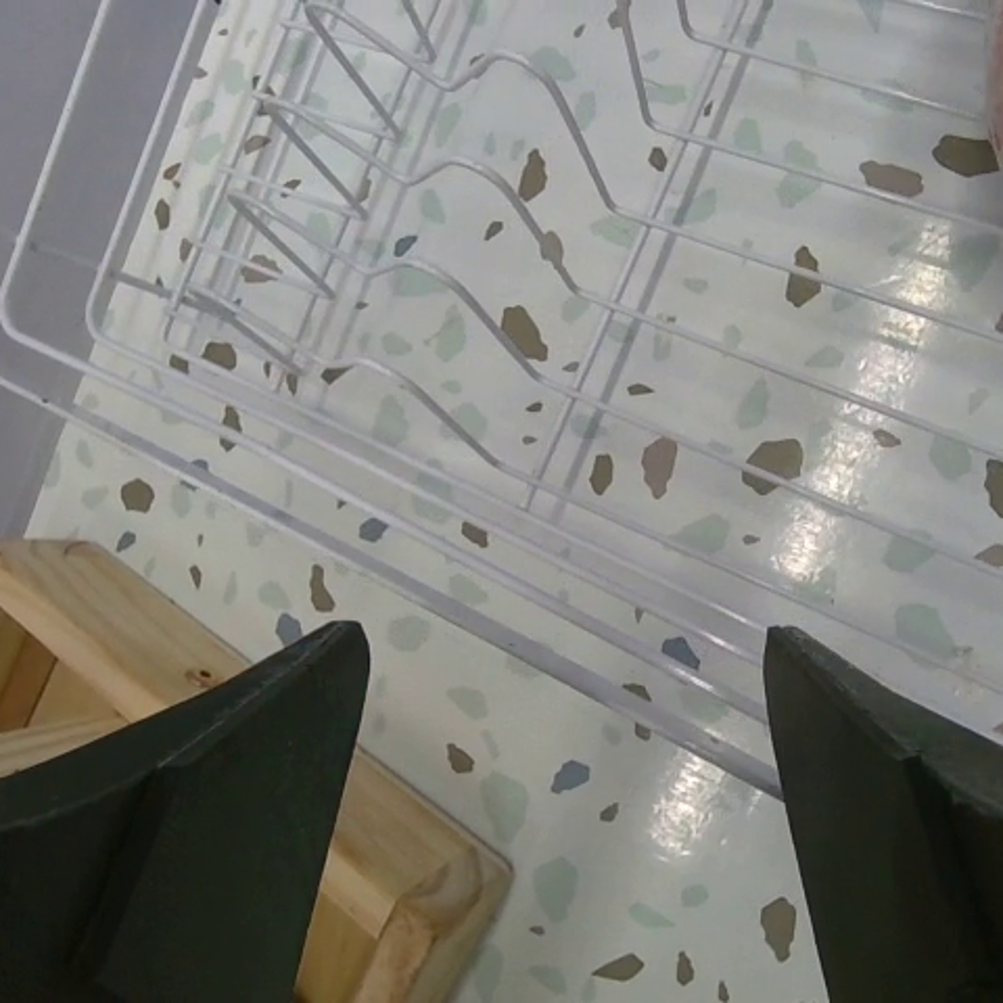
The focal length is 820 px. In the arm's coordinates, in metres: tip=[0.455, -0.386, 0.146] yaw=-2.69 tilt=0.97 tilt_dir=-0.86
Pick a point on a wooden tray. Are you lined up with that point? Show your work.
Wooden tray: at (55, 648)
Going straight down, the gripper lands at: (715, 614)
Gap right in the image ≈ -0.227 m
Gap up in the image ≈ -0.013 m
Image right, in the arm's axes = (cos(yaw), sin(yaw)) = (cos(-2.69), sin(-2.69)) = (-0.900, -0.436)
Image up, in the arm's axes = (-sin(yaw), cos(yaw)) = (0.436, -0.900)
Move = gap right × image right + gap up × image up = -0.227 × (-0.900, -0.436) + (-0.013) × (0.436, -0.900) = (0.199, 0.111) m
Target = tip + move = (0.455, -0.386) + (0.199, 0.111) = (0.654, -0.275) m
Length of the move = √(0.199² + 0.111²) = 0.228 m
Lined up (within 0.02 m)? 0.228 ≥ 0.02, so no
